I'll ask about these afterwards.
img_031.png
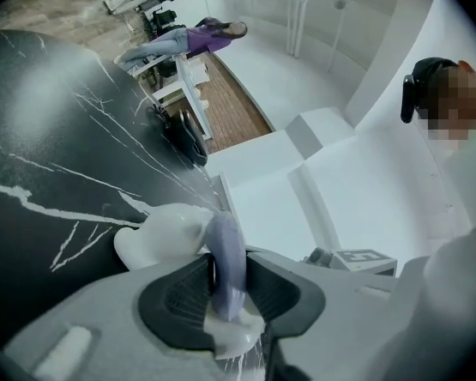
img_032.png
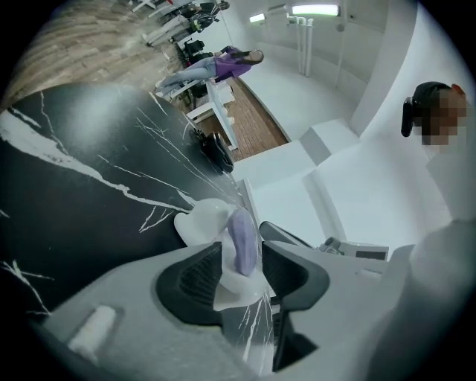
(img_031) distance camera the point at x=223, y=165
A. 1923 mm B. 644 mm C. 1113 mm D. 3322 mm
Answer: C
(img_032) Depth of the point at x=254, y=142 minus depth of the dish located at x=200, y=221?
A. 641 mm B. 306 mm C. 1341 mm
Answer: C
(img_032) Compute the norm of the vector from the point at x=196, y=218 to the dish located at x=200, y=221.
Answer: 7 mm
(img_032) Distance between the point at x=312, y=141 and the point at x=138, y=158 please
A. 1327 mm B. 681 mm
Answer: A
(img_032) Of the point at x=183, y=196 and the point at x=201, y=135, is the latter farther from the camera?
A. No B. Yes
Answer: B
